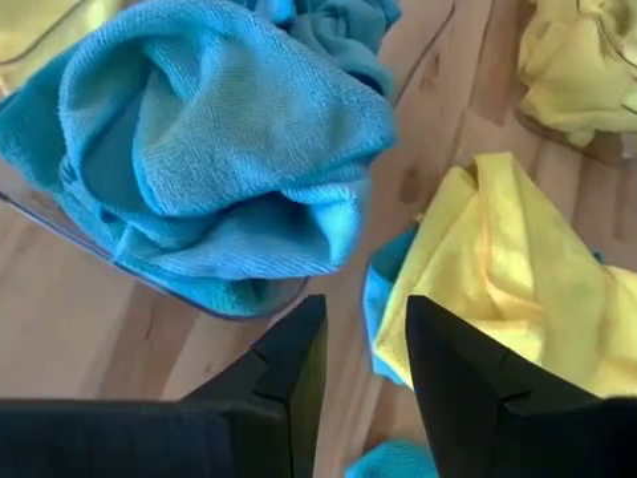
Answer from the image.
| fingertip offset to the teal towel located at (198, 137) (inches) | 3 to the left / 1 up / 3 forward |
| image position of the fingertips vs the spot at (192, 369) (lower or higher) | higher |
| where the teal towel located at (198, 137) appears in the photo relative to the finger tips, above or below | above |
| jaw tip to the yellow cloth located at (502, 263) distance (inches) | 9 |
